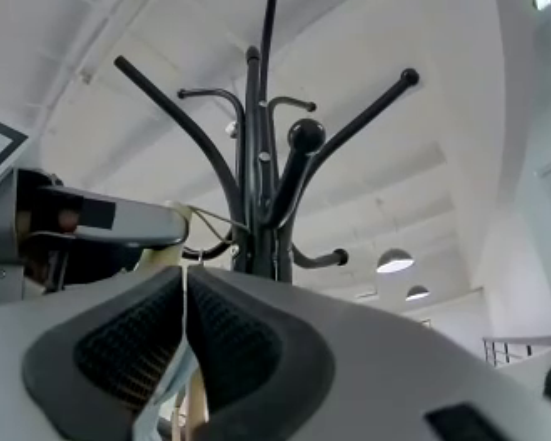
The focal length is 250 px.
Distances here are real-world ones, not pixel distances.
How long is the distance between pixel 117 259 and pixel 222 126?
3.058m

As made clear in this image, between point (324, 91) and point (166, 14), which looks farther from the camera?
point (324, 91)

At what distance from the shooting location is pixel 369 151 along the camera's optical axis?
11.198 ft

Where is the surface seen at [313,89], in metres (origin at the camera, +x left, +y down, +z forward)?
(-0.478, -1.379, 2.590)

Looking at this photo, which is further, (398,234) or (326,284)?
(326,284)

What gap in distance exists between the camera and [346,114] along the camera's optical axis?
9.676 feet

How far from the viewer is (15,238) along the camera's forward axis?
0.095 m

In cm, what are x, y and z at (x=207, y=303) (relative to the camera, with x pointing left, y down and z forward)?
(2.5, 3.3, 9.9)

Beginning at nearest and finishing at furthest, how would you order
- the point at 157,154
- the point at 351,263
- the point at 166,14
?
the point at 166,14 → the point at 157,154 → the point at 351,263

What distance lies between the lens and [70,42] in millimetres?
1439

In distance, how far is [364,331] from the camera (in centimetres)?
7.3

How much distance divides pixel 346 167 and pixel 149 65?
2.898 meters

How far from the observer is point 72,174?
3438 millimetres

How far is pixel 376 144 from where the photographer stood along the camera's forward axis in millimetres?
3319

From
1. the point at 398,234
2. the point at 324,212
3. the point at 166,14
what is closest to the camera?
the point at 166,14

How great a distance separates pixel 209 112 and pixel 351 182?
7.724 feet

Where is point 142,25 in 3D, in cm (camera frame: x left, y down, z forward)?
(107.8, -169.3, 155.0)

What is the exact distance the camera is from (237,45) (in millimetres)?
1970

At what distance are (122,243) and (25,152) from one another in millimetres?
91

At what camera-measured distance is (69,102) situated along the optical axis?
2.068m

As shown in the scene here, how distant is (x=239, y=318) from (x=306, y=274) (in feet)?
20.552

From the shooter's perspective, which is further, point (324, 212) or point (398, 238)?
point (398, 238)

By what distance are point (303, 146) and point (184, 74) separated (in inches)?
103.48
